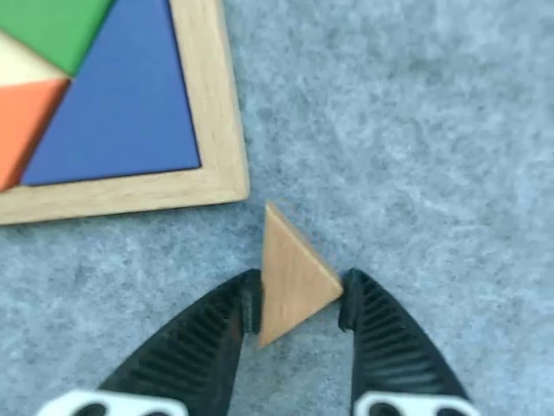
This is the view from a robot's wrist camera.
In this photo, does the small tan wooden triangle @ (294,281) lie less than 300 mm from the point the shot was taken from?
Options: No | Yes
Yes
I'd like the distance from the camera to the dark blue triangle @ (121,113).
Options: 107 mm | 56 mm
107 mm
Does the point at (114,296) or the point at (464,126) sit farther from the camera?
Options: the point at (464,126) | the point at (114,296)
the point at (114,296)
depth of the square wooden tray @ (221,131)
Options: 107 mm | 208 mm
107 mm
Please tell me whether the point at (242,195) or the point at (177,373) is farther from the camera.
Options: the point at (177,373) | the point at (242,195)
the point at (242,195)
Range to the point at (292,52)?
Options: 64 mm | 23 mm | 38 mm | 107 mm
107 mm
How far is the point at (234,193) from where the picture was taken?
Options: 60 mm | 113 mm | 31 mm
113 mm
What's the camera's distance to the point at (344,34)?
Options: 105 mm | 147 mm | 207 mm
105 mm
